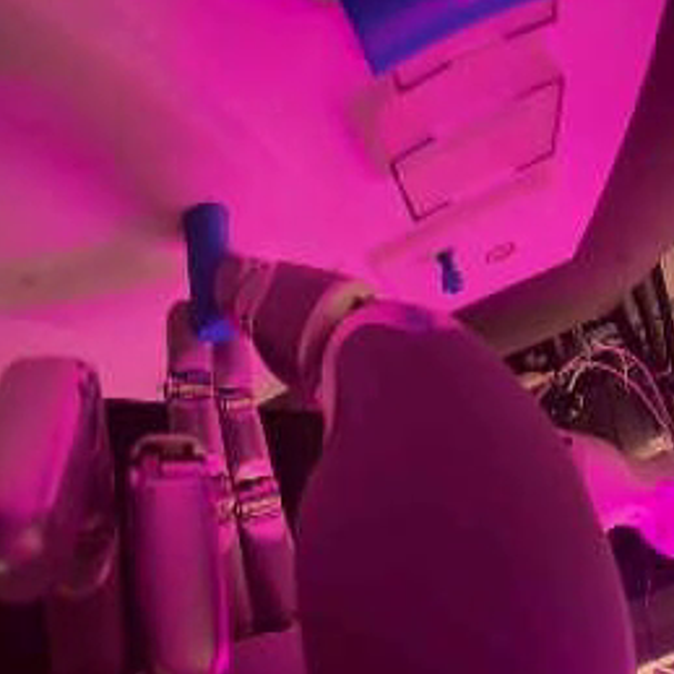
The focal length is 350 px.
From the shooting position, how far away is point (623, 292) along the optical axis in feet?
1.61

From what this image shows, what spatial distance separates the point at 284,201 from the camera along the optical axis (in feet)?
0.49

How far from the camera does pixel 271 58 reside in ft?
0.31

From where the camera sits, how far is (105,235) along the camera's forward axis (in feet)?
0.41

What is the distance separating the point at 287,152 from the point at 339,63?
0.04 metres

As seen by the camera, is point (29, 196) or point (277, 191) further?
point (277, 191)

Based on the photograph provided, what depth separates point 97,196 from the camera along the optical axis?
0.354ft

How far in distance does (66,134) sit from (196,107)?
0.04 metres

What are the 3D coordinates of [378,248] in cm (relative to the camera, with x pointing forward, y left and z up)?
(20.6, -2.4, 4.2)

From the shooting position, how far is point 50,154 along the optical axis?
3.38 inches

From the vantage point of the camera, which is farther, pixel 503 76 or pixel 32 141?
pixel 503 76

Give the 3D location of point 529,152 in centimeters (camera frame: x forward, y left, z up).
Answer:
(13.3, -8.1, 6.5)

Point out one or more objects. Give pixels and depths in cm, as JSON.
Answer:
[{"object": "small blue peg", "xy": [204, 245], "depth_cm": 12.5}]

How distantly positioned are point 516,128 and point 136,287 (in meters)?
0.18

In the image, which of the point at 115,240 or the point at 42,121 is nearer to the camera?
the point at 42,121

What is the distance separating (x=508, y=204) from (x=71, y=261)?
0.23 metres

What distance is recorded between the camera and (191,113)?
10.0 cm

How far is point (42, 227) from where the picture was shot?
0.10 m
